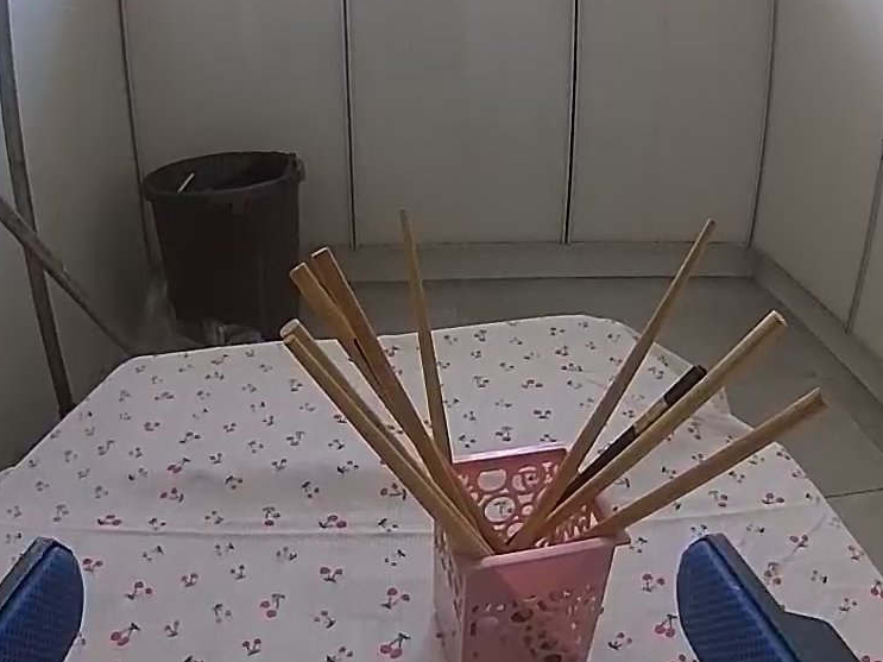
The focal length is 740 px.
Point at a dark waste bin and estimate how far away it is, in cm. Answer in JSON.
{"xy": [229, 207], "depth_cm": 103.7}
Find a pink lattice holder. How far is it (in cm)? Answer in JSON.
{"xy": [513, 615], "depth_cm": 31.3}
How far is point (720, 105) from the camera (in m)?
1.238
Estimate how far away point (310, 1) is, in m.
1.155
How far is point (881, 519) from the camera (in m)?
0.767
